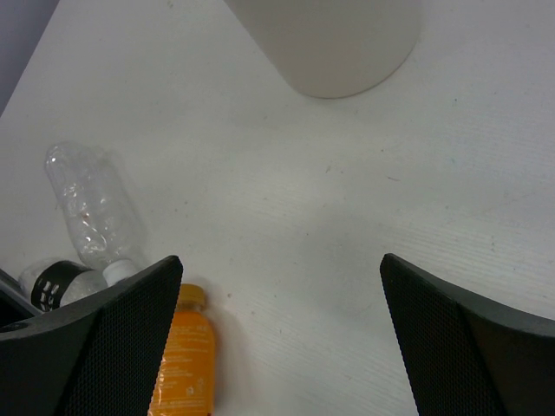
Are the gripper fingertips closer than 0.4 metres to the short orange bottle?
a) Yes b) No
a
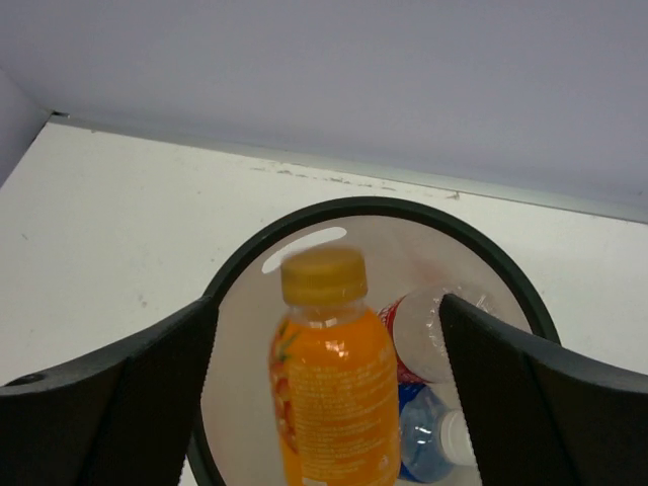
Are the gripper fingertips closer than 0.012 metres to the short orange bottle?
a) Yes b) No
b
